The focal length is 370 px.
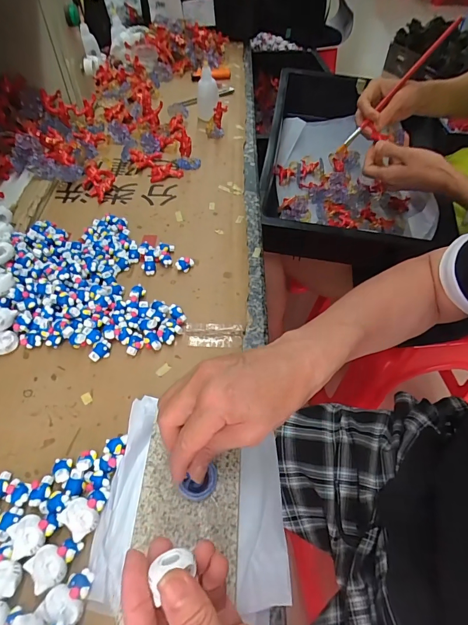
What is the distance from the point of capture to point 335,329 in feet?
0.957

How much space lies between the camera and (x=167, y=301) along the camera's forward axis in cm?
40.7

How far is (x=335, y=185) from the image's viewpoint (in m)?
0.666

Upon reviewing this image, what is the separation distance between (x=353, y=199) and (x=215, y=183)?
26.7cm

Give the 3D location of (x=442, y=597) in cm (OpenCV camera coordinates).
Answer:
(16.8, 23.1, 29.8)

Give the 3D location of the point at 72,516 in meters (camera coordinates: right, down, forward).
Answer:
(-0.117, 0.147, 0.266)

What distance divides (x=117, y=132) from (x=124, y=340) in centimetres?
39.9

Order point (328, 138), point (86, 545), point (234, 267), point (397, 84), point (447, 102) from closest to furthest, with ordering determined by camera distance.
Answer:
point (86, 545) → point (234, 267) → point (397, 84) → point (447, 102) → point (328, 138)

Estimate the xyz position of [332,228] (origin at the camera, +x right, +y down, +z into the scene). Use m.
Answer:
(0.148, -0.126, 0.552)

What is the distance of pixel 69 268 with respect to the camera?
0.403m

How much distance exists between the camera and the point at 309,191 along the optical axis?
68.1 cm

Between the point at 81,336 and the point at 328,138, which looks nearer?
the point at 81,336

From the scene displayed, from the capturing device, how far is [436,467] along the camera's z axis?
338 millimetres

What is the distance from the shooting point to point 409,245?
21.83 inches

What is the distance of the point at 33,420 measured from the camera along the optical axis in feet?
1.068

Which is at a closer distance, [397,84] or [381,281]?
[381,281]

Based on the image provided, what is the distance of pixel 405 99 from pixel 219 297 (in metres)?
0.442

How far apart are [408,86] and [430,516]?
0.582m

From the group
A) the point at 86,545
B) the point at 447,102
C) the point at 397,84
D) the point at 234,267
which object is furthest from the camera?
the point at 447,102

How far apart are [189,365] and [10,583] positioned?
0.665 ft

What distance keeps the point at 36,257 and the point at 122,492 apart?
10.76 inches

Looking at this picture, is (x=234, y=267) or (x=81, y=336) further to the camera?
(x=234, y=267)

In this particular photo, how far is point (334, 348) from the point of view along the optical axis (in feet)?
0.914
